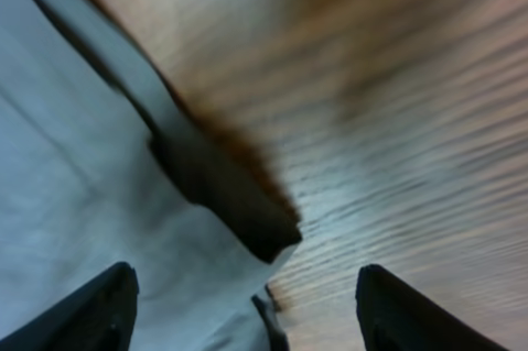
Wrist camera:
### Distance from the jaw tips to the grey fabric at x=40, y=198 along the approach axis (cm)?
About 6.9 centimetres along the axis.

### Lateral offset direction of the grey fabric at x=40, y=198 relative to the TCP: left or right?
Pretty sure it's left.

